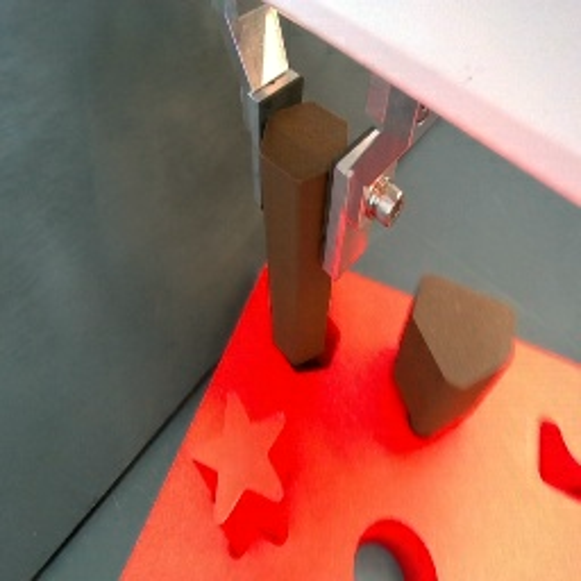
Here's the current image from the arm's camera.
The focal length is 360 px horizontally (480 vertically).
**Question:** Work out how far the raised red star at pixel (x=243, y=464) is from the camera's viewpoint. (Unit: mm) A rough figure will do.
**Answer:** 123 mm

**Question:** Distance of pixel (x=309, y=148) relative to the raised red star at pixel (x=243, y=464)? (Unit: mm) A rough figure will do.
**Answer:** 85 mm

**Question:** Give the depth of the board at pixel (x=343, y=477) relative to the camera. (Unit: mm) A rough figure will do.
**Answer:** 169 mm

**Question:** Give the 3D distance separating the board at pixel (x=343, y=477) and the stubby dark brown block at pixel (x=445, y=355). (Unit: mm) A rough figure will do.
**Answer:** 66 mm

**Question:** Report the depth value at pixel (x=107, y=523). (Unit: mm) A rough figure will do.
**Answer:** 209 mm

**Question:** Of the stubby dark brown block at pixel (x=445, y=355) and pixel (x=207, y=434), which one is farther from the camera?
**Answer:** pixel (x=207, y=434)

